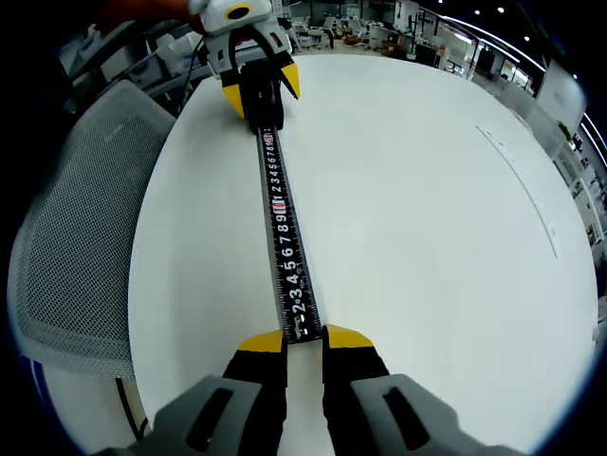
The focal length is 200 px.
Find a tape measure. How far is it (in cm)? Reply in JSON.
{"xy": [302, 327], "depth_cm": 11.6}
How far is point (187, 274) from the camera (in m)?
0.148
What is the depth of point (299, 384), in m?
0.109
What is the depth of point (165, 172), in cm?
20.9
